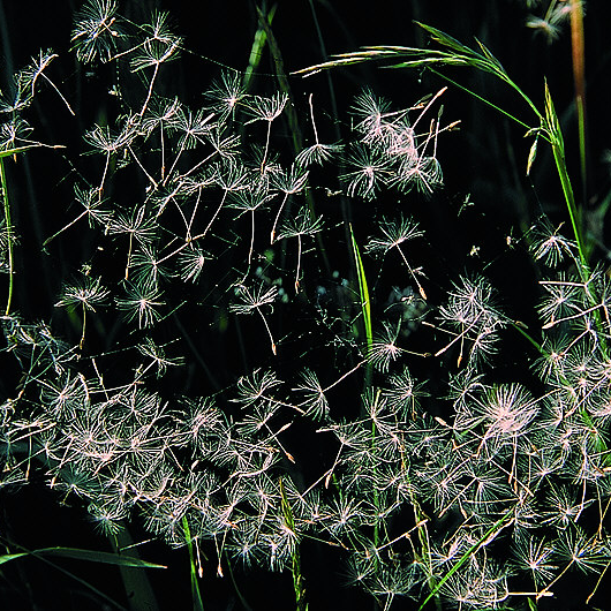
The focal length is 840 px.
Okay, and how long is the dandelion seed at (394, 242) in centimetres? 1.4
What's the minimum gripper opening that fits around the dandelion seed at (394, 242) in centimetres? 1.0
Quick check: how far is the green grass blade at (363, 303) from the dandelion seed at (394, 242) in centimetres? 1.2
